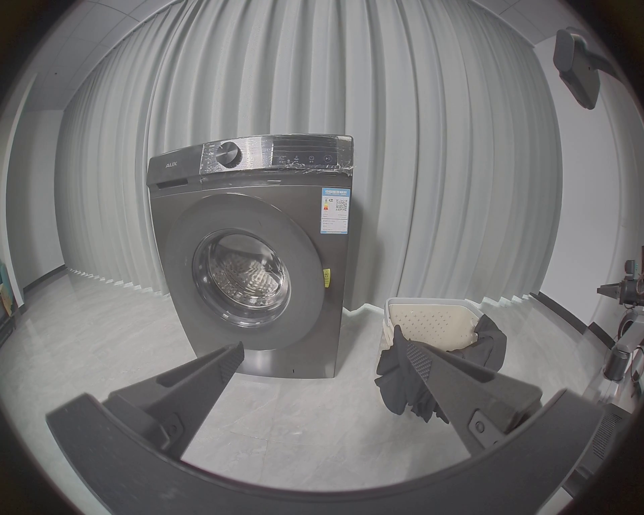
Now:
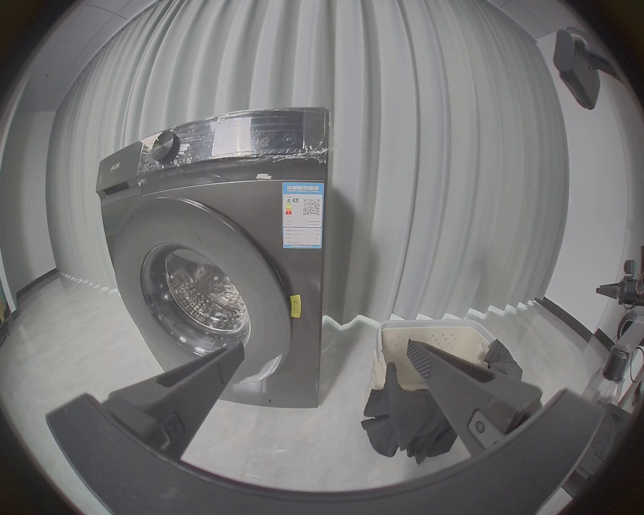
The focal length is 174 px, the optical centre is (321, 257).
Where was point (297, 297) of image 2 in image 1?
[328, 270]
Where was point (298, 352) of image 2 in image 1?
[324, 319]
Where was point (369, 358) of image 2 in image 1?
[376, 338]
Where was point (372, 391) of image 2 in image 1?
[383, 352]
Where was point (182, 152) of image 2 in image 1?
[244, 160]
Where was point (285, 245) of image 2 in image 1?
[322, 231]
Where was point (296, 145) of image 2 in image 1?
[332, 162]
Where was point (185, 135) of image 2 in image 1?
[245, 147]
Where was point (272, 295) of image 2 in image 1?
[313, 266]
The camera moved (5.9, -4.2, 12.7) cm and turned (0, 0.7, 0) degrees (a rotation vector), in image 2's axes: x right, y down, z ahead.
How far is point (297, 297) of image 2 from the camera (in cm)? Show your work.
In image 1: (328, 270)
Lens distortion: small
With the camera's turn undone = (328, 270) rotated by (0, -0.7, 0) degrees = (326, 270)
Parallax in x = 326 - 297 = 29 px
Pixels from centre = 326 - 321 = 5 px
Depth = (focal length * move right - pixels from centre * move ahead) / parallax = (174 * 5.9 - 5 * 12.7) / 29 = (1026.6 - 63.5) / 29 = 963.1 / 29 = 33.2 cm
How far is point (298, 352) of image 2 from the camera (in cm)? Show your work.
In image 1: (324, 319)
Lens distortion: too large to triangulate
Estimated depth: about 38.9 cm
